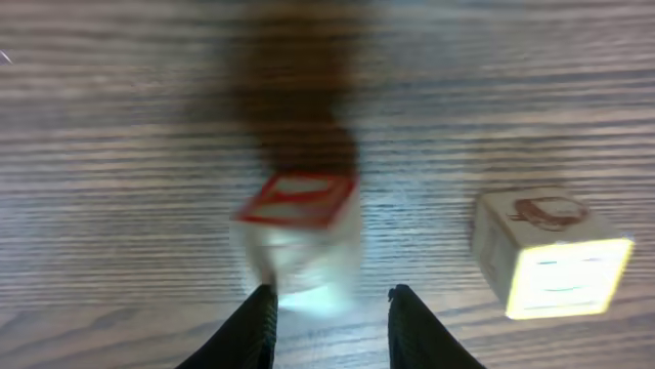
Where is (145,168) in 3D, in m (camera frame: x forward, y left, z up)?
(0.112, 0.062, 0.006)

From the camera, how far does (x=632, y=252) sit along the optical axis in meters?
0.132

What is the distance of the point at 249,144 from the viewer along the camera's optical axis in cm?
10.9

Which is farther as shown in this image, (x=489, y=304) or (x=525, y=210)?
(x=489, y=304)

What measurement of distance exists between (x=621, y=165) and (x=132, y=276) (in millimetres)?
189

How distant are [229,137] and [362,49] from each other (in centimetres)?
4.9

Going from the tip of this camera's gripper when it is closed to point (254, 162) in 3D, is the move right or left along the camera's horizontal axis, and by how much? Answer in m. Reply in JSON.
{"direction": "left", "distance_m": 0.024}

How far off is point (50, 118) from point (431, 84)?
119 mm

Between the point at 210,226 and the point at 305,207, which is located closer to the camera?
the point at 305,207

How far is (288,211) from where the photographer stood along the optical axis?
9.6cm

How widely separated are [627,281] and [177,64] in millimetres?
192

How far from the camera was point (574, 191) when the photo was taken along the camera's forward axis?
0.118 meters

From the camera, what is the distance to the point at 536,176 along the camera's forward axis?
0.378 feet

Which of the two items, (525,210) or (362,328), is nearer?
(525,210)

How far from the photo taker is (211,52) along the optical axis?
0.095m

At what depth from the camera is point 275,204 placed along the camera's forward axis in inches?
3.90

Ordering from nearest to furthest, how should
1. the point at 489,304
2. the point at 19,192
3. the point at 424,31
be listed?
the point at 424,31, the point at 19,192, the point at 489,304

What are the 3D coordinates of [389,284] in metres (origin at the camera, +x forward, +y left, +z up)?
(0.139, -0.025, -0.041)

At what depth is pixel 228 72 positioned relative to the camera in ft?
0.320

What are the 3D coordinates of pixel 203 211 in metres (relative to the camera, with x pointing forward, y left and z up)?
(0.121, 0.046, -0.010)

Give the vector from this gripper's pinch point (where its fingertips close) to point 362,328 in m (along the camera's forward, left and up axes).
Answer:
(0.057, -0.016, -0.032)

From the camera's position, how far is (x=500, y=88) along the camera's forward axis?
10.0cm

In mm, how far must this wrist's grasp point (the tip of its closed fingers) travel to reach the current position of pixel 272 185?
40

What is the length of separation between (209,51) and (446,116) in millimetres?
74

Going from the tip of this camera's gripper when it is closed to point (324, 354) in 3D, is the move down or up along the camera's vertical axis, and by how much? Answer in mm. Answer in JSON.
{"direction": "down", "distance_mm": 48}

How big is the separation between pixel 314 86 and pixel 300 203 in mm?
35

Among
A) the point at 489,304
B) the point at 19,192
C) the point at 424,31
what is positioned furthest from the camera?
the point at 489,304
